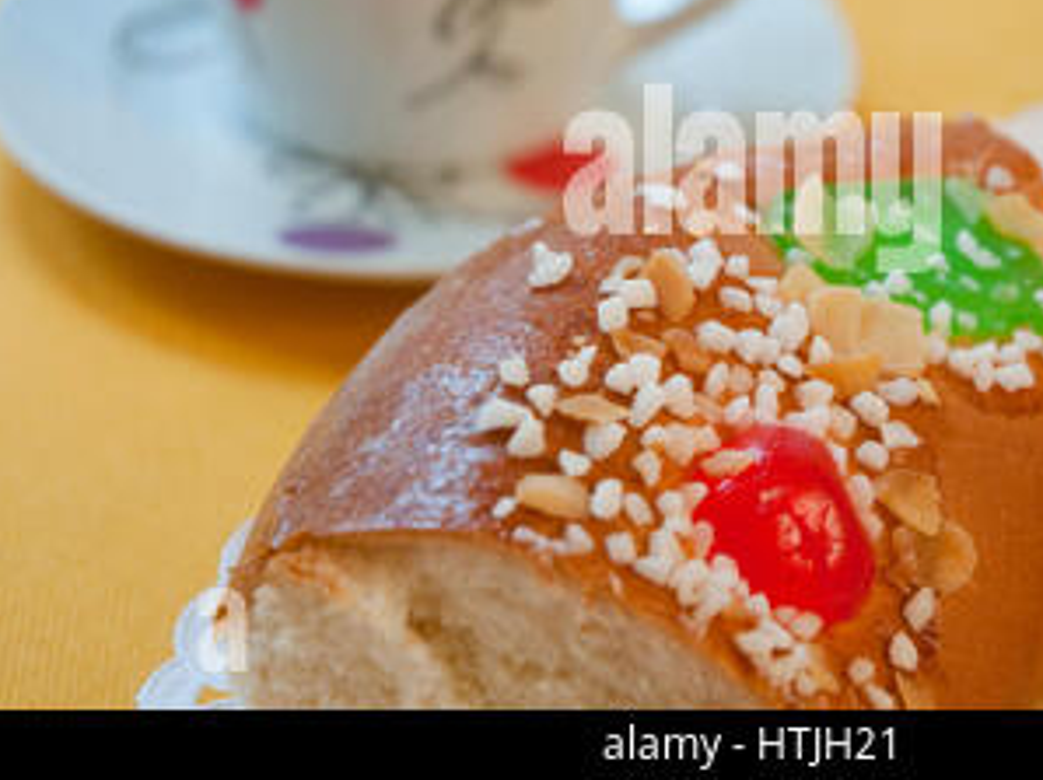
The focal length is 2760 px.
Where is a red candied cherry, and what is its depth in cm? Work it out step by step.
Position in the image: (789, 522)
Endpoints: (736, 438), (848, 617)
Span in pixels = sqrt((848 - 736)^2 + (617 - 438)^2) = 211 px
True span: about 2.2 cm
Depth = focal length * true span / span in pixels = 2760 * 2.2 / 211 = 28.8 cm
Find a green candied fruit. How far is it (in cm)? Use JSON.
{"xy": [925, 253], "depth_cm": 32.2}
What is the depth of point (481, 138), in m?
0.403
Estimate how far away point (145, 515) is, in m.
0.332
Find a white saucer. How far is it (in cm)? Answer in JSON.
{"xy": [264, 204], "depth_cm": 38.5}
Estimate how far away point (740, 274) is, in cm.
31.1
